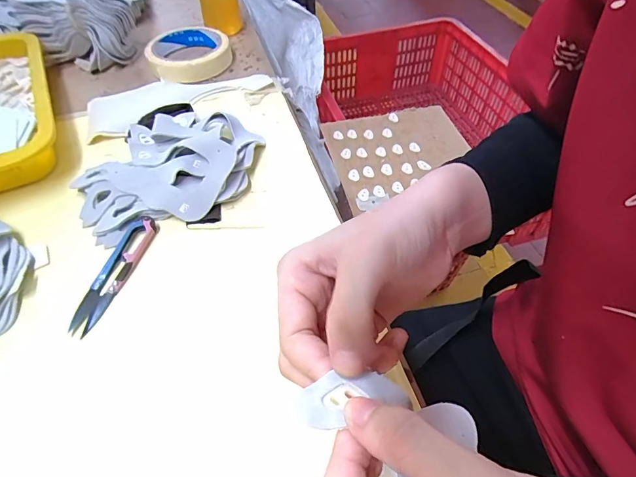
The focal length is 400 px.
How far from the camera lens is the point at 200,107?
43.6cm

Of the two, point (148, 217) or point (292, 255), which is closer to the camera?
point (292, 255)

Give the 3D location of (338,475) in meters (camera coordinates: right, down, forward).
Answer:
(0.007, 0.084, 0.141)

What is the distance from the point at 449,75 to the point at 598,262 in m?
0.969

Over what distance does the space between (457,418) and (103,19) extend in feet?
1.752

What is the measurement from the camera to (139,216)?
32.5 cm

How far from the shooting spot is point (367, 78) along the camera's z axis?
1.064 meters

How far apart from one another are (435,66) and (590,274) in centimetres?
98.4

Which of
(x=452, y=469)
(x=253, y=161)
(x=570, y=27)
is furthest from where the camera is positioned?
(x=253, y=161)

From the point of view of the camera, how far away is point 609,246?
0.762 ft

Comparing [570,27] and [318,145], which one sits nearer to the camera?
[570,27]

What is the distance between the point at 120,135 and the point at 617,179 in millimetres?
410

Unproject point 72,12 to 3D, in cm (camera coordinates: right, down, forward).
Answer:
(-28.6, -26.3, 46.2)

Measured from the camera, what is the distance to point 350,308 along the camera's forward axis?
16.1 cm

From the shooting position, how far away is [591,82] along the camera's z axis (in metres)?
0.219

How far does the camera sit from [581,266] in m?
0.249

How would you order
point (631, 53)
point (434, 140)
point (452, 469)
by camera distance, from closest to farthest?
1. point (452, 469)
2. point (631, 53)
3. point (434, 140)

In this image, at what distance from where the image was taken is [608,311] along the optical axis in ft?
0.792

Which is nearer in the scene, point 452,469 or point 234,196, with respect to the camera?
point 452,469

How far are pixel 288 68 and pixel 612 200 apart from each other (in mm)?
703

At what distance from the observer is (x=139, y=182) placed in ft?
1.101

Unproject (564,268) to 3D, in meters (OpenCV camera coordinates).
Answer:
(0.161, 0.020, 0.260)

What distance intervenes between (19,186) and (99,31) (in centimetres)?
22.1
